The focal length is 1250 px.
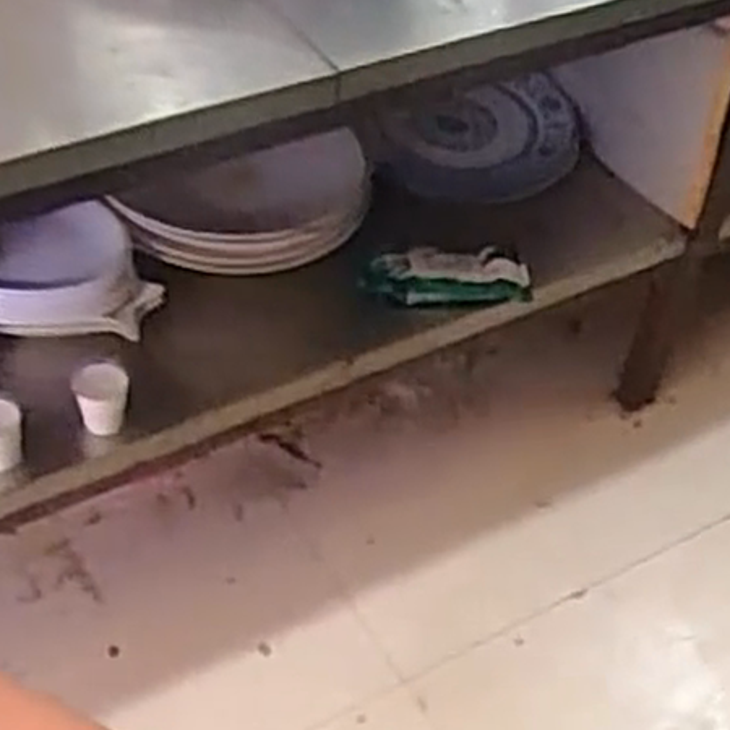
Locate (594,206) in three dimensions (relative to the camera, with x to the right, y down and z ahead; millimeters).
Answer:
(313, -215, 1690)

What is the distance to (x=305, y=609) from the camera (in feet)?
5.650

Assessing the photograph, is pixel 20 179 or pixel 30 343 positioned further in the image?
pixel 30 343

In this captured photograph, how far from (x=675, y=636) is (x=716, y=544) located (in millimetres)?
182

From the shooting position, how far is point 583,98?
1637 mm

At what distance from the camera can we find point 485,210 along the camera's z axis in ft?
5.462

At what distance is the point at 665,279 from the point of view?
2126mm

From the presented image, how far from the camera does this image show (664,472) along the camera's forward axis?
194.6 cm

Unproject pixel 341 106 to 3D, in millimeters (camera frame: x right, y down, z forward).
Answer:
(-22, -252, 1234)

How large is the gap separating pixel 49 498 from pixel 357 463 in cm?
60.1

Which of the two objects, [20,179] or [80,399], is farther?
[80,399]

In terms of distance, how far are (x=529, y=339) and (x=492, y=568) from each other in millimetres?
462

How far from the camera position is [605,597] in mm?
1800

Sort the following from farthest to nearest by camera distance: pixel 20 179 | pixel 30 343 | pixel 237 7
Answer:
pixel 30 343 → pixel 237 7 → pixel 20 179

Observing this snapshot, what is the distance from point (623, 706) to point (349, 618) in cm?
39.8

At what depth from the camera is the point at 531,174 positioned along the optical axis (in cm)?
176.3

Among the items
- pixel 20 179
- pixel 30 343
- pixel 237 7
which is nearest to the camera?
pixel 20 179

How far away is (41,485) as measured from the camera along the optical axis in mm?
1366

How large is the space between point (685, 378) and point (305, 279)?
0.776 metres

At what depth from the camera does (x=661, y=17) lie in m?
1.380

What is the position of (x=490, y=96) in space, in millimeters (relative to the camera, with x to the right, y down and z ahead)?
(174, -367, 1718)

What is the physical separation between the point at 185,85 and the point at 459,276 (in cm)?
53.1
